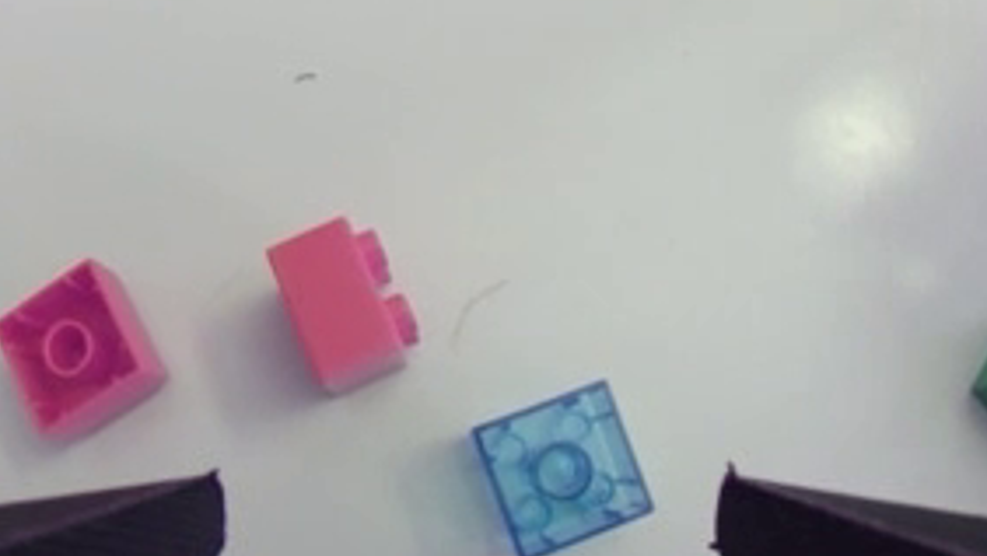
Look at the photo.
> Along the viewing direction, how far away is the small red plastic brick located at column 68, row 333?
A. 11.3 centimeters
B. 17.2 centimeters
B
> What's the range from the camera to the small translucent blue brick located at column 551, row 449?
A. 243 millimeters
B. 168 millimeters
B
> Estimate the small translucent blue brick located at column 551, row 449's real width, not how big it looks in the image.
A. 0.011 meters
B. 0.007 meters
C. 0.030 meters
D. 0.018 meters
C
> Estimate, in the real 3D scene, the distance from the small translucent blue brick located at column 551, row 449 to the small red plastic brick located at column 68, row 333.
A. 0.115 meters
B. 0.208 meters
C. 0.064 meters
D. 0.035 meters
A
